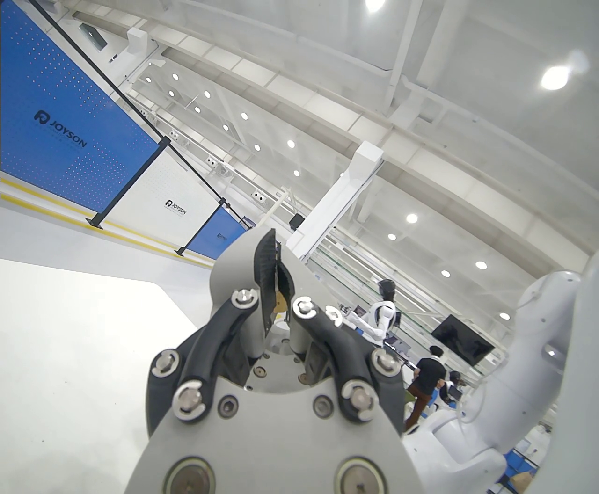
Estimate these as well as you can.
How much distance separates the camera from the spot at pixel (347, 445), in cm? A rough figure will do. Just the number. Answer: 6
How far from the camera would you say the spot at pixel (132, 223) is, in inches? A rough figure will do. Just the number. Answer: 104
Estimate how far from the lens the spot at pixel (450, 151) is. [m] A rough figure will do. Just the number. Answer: 4.97
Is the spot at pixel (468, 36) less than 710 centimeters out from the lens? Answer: Yes
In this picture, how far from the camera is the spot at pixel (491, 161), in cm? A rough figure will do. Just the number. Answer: 462
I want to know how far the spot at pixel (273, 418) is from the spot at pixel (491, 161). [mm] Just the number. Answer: 6753
